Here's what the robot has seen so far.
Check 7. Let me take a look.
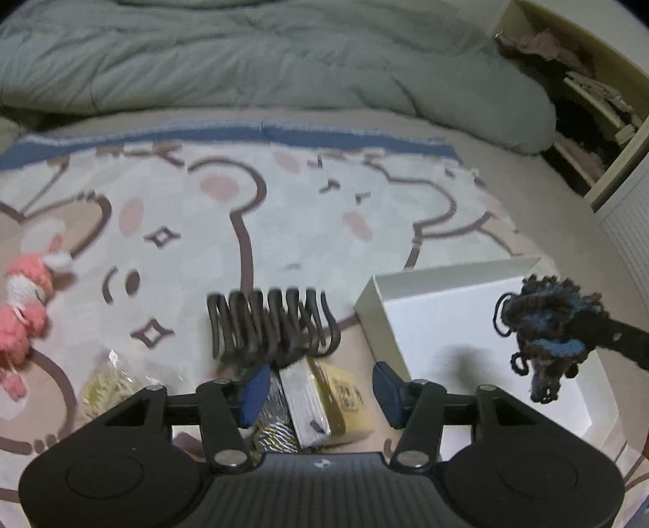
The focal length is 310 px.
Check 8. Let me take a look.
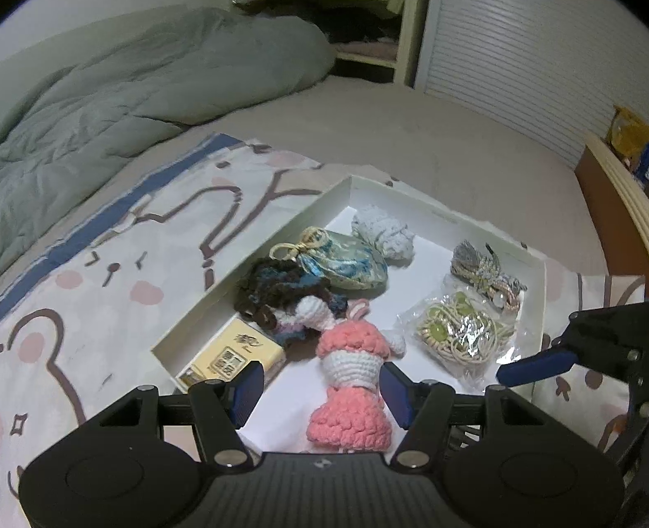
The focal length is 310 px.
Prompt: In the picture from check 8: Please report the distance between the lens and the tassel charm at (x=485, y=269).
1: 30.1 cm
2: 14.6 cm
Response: 1

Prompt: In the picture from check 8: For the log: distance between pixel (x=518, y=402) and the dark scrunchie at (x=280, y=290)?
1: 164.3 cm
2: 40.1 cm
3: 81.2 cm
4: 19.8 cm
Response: 4

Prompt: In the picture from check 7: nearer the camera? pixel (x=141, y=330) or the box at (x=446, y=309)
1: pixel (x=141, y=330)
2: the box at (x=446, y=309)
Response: 1

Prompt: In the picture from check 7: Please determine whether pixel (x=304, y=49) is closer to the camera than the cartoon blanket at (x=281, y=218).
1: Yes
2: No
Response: 2

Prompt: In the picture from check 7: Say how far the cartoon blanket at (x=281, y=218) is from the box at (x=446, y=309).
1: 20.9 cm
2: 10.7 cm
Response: 1

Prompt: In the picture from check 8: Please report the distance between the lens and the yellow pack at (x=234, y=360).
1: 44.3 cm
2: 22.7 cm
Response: 2

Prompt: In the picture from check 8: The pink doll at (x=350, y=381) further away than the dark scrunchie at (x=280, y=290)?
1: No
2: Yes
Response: 1

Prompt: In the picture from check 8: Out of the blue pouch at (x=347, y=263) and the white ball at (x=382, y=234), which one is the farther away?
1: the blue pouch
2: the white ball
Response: 2

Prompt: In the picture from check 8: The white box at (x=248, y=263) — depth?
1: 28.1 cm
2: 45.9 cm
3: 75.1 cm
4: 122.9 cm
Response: 1

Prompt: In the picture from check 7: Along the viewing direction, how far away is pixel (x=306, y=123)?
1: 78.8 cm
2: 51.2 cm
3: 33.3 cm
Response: 2

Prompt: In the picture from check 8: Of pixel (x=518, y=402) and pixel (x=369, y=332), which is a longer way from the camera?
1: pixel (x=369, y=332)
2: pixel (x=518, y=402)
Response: 1

